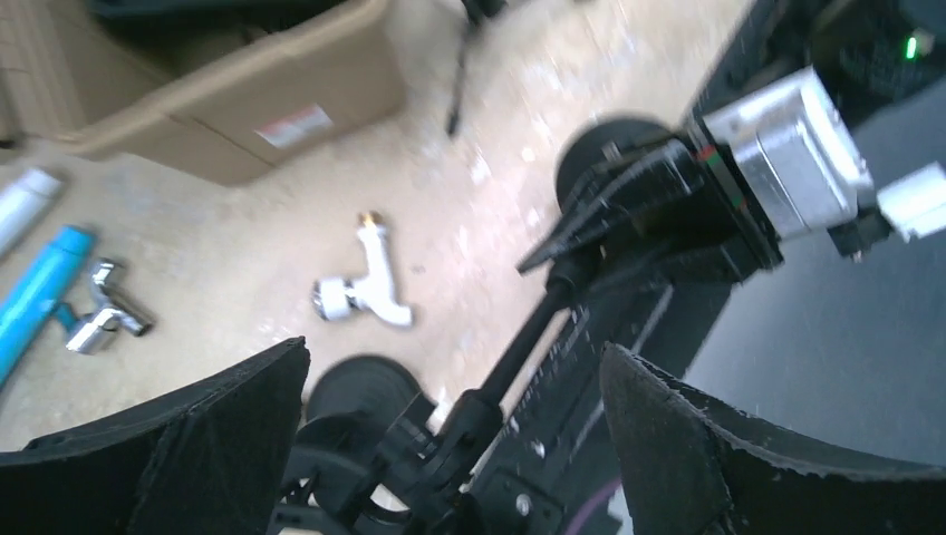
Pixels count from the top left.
In the pointing direction, the distance still to close between the jaws and the tan case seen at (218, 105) is two hundred twenty-three millimetres.
To grasp the tan case, the jaws have to slide left.
